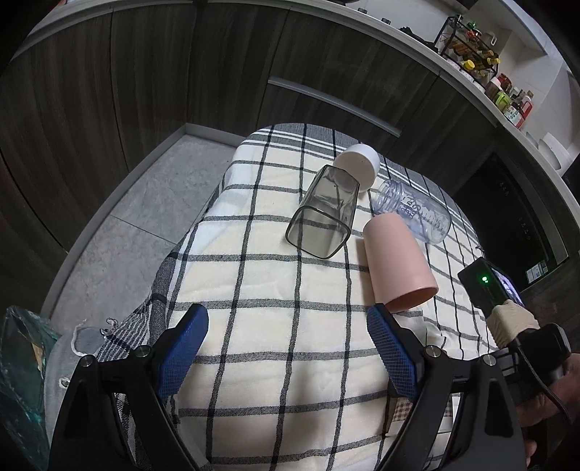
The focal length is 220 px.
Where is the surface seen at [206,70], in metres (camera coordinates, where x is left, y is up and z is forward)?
(0.352, 0.767, 0.698)

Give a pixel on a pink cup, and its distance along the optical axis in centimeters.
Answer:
[395,261], 21.1 centimeters

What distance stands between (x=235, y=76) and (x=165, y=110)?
0.332 metres

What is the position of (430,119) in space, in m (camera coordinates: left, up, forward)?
(-0.583, 0.515, 0.659)

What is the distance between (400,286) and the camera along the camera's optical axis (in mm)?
195

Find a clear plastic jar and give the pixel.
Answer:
(413, 214)

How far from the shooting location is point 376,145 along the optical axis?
84.7 cm

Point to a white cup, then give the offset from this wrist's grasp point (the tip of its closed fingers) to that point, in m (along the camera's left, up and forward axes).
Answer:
[359,167], offset (-0.106, 0.150, 0.170)

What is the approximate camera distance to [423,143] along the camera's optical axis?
75.6cm

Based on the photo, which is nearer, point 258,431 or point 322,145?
point 258,431

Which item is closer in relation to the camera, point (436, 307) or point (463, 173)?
point (436, 307)

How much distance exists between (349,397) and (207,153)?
112.1 cm

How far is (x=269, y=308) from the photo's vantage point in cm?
20.7

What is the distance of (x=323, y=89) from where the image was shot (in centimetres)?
70.9

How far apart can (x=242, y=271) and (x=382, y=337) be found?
15.8 centimetres

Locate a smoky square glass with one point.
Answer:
[323, 217]

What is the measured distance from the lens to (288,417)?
155 millimetres

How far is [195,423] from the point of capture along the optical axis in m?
0.131

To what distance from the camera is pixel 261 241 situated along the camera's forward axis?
0.244 metres

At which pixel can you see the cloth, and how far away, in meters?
(261, 297), 0.211 meters

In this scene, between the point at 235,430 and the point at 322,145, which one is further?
the point at 322,145

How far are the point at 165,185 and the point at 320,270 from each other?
0.863 m
